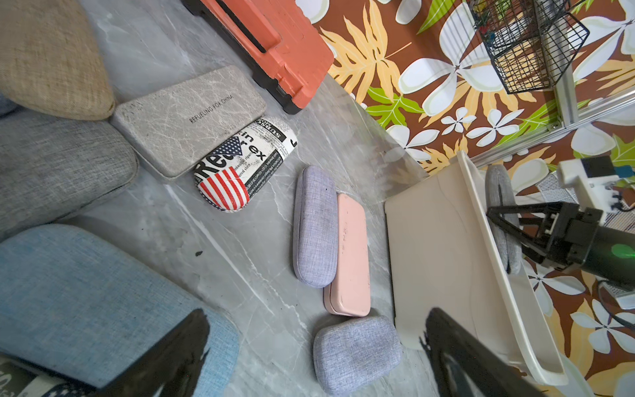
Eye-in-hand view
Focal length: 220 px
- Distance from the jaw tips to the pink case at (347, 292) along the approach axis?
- about 14.1 cm
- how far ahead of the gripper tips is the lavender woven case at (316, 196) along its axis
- about 20.7 cm
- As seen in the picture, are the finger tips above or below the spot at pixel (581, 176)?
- below
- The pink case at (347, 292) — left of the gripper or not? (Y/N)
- N
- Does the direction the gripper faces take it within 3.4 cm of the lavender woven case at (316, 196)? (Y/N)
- N
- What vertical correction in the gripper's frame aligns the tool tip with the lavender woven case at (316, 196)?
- 4.8 cm down
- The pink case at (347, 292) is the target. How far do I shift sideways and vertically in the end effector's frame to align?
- 4.1 cm right / 14.6 cm down
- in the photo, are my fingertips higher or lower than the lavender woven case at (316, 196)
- lower
